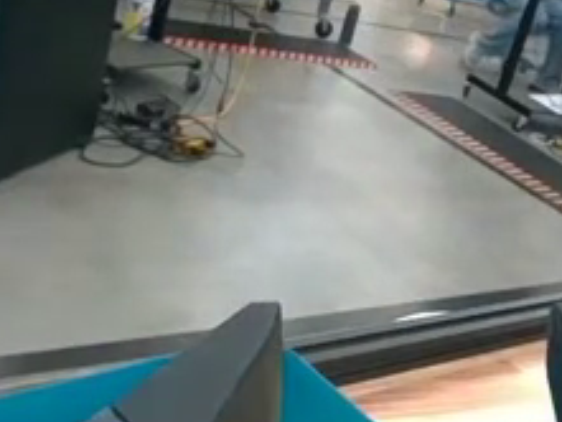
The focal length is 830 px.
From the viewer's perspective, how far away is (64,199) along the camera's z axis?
2.370m

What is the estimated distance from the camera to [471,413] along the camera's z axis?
0.422 metres

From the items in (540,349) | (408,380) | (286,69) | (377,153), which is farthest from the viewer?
(286,69)

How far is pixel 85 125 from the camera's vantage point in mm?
2674

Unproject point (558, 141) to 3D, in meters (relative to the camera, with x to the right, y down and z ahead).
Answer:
(1.475, -0.370, 4.262)

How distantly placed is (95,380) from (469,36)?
232.71 inches

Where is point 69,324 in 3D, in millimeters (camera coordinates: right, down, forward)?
(-454, 246, 1838)

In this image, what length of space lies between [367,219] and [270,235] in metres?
0.443

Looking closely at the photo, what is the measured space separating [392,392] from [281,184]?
2.472 meters

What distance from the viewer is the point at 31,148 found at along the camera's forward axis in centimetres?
243.0

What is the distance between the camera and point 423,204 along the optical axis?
3.054m

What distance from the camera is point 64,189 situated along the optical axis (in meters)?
2.420

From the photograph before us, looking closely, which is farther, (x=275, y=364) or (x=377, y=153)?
(x=377, y=153)

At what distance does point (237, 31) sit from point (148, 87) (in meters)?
1.072

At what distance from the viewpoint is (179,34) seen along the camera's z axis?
3.913 m

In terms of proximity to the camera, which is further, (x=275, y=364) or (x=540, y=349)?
(x=540, y=349)

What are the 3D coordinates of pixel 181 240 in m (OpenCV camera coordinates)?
(-0.270, 0.081, 2.324)

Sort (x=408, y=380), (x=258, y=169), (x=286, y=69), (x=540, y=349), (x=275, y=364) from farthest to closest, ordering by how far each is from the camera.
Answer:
(x=286, y=69) > (x=258, y=169) > (x=540, y=349) > (x=408, y=380) > (x=275, y=364)

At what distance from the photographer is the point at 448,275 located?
2.559 m

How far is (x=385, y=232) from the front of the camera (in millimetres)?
2726

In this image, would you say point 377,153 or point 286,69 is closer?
point 377,153

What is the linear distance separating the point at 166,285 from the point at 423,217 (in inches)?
46.99
